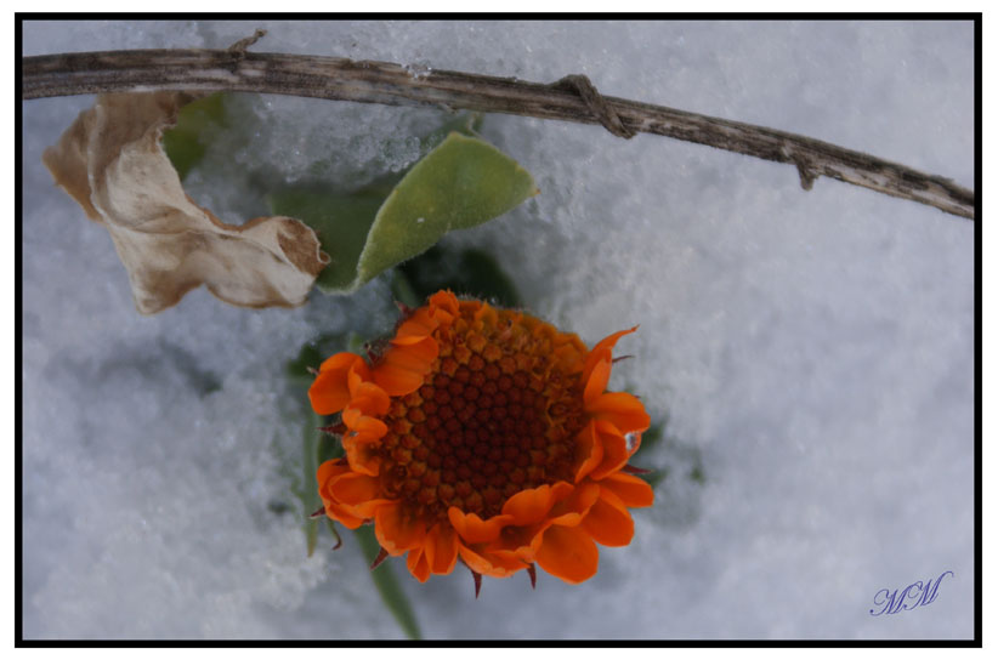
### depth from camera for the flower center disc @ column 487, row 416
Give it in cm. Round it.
11 cm

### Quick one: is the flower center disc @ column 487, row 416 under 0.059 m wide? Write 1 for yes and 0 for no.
1

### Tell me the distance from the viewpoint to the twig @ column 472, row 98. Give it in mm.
108 mm

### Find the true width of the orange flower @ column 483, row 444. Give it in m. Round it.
0.04 m

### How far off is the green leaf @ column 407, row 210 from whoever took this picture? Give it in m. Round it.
0.10 m

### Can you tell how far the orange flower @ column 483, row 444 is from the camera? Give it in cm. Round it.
11 cm

